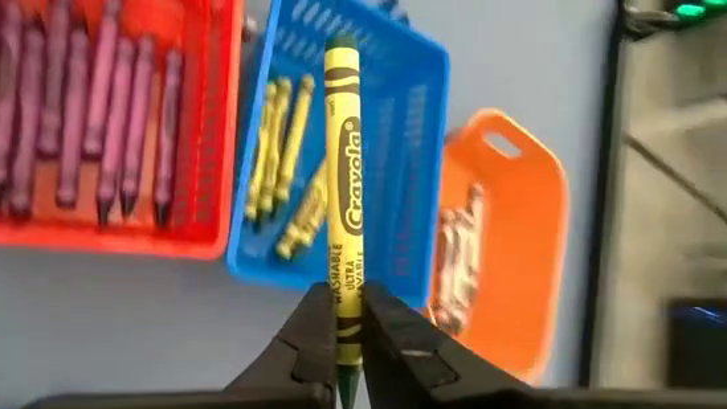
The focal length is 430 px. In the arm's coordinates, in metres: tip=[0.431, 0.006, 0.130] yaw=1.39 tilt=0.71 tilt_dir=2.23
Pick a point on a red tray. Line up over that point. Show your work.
Red tray: pixel (78, 237)
Where the gripper would land: (197, 307)
Offset right in the picture ≈ -0.058 m
Offset up in the picture ≈ 0.024 m
Picture right, in the arm's axes = (cos(yaw), sin(yaw)) = (cos(1.39), sin(1.39)) = (0.180, 0.984)
Picture up, in the arm's axes = (-sin(yaw), cos(yaw)) = (-0.984, 0.180)
Move = offset right × picture right + offset up × picture up = -0.058 × (0.180, 0.984) + 0.024 × (-0.984, 0.180) = (-0.034, -0.053) m
Goal = tip + move = (0.431, 0.006) + (-0.034, -0.053) = (0.397, -0.047) m
Distance to move = √((-0.034)² + (-0.053)²) = 0.063 m
Already lined up (within 0.02 m)? 0.063 ≥ 0.02, so no
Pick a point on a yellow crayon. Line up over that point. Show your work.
Yellow crayon: pixel (342, 199)
Where the gripper would land: (197, 307)
Offset right in the picture ≈ -0.010 m (measured parallel to the ground, though from here the point appears right of the landing spot)
Offset up in the picture ≈ 0.025 m
Picture right, in the arm's axes = (cos(yaw), sin(yaw)) = (cos(1.39), sin(1.39)) = (0.180, 0.984)
Picture up, in the arm's axes = (-sin(yaw), cos(yaw)) = (-0.984, 0.180)
Move = offset right × picture right + offset up × picture up = -0.010 × (0.180, 0.984) + 0.025 × (-0.984, 0.180) = (-0.026, -0.005) m
Goal = tip + move = (0.431, 0.006) + (-0.026, -0.005) = (0.405, 0.001) m
Distance to move = √((-0.026)² + (-0.005)²) = 0.026 m
Already lined up (within 0.02 m)? 0.026 ≥ 0.02, so no
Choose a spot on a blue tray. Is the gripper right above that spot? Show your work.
Blue tray: pixel (411, 146)
Where the gripper would land: (197, 307)
Offset right in the picture ≈ 0.113 m
Offset up in the picture ≈ 0.094 m
Picture right, in the arm's axes = (cos(yaw), sin(yaw)) = (cos(1.39), sin(1.39)) = (0.180, 0.984)
Picture up, in the arm's axes = (-sin(yaw), cos(yaw)) = (-0.984, 0.180)
Move = offset right × picture right + offset up × picture up = 0.113 × (0.180, 0.984) + 0.094 × (-0.984, 0.180) = (-0.072, 0.128) m
Goal = tip + move = (0.431, 0.006) + (-0.072, 0.128) = (0.359, 0.134) m
Distance to move = √((-0.072)² + 0.128²) = 0.147 m
Lined up (within 0.02 m)? 0.147 ≥ 0.02, so no
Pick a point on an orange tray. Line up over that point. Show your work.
Orange tray: pixel (515, 238)
Where the gripper would land: (197, 307)
Offset right in the picture ≈ 0.222 m
Offset up in the picture ≈ 0.049 m
Picture right, in the arm's axes = (cos(yaw), sin(yaw)) = (cos(1.39), sin(1.39)) = (0.180, 0.984)
Picture up, in the arm's axes = (-sin(yaw), cos(yaw)) = (-0.984, 0.180)
Move = offset right × picture right + offset up × picture up = 0.222 × (0.180, 0.984) + 0.049 × (-0.984, 0.180) = (-0.008, 0.227) m
Goal = tip + move = (0.431, 0.006) + (-0.008, 0.227) = (0.423, 0.233) m
Distance to move = √((-0.008)² + 0.227²) = 0.227 m
Already lined up (within 0.02 m)? 0.227 ≥ 0.02, so no
